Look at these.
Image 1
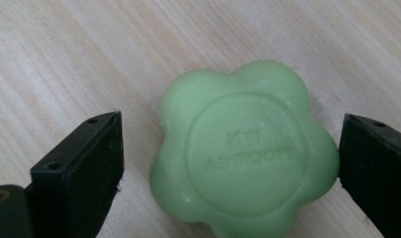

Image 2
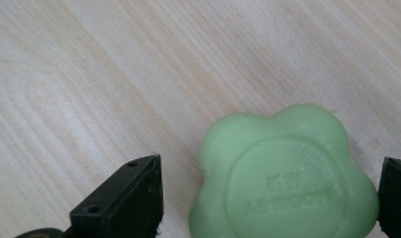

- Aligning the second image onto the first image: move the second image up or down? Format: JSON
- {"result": "up"}
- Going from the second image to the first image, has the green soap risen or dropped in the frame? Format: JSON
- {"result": "risen"}
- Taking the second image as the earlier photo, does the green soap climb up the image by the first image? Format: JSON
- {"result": "yes"}
